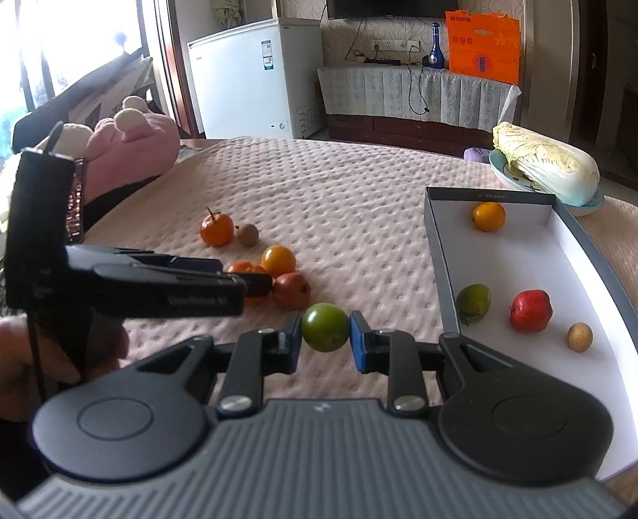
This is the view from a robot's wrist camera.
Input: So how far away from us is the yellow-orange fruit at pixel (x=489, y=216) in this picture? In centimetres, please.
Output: 27.9 cm
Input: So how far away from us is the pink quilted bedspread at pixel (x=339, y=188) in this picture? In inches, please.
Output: 15.8 in
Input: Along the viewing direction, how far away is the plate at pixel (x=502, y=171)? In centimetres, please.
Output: 34.8 cm
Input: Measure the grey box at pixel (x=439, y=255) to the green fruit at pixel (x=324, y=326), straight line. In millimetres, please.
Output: 140 mm
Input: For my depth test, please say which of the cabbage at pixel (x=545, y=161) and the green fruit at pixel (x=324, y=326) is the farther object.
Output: the cabbage
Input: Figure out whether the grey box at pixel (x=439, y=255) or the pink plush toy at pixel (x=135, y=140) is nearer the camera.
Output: the grey box
